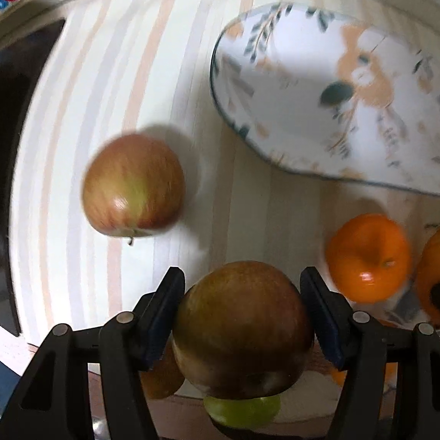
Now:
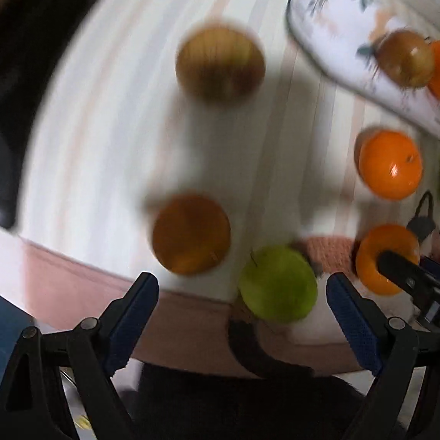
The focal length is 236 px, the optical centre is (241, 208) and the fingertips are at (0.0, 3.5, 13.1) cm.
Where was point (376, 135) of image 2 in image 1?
[348, 223]
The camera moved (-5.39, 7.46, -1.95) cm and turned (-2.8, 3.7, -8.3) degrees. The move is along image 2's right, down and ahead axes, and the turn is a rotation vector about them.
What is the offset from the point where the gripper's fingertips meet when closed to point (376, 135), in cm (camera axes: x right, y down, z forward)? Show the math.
In image 1: (348, 223)
Lens distortion: too large to triangulate
Depth ≈ 16.5 cm
Right of the camera ≈ 11.1 cm
Down from the camera ≈ -6.0 cm
Offset = (right, down, depth) − fingertips = (11.1, -6.0, 16.5) − (0.0, 3.5, 13.1) = (11.1, -9.5, 3.4) cm
Between the fingers? no
